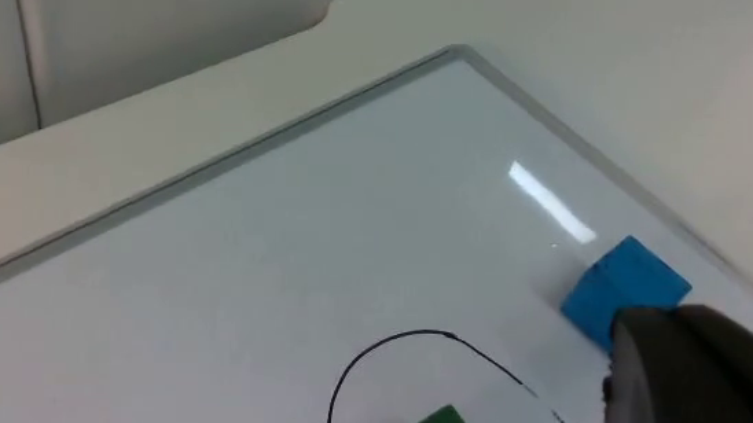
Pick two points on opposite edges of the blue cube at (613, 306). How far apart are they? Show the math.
True size ≈ 6.8 cm
Opposite edges: (585, 335), (660, 260)
Size in pixels = √((660 − 585)² + (335 − 260)²) = 106 px
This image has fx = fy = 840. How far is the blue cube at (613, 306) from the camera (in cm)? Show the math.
Depth = focal length × true size ÷ size in pixels = 840 × 6.8 ÷ 106 = 53.9 cm
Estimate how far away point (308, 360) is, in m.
0.513
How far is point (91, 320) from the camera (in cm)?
51.1
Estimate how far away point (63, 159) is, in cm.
59.9
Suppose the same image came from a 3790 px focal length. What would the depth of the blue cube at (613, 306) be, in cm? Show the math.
Depth = focal length × true size ÷ size in pixels = 3790 × 6.8 ÷ 106 = 243.1 cm
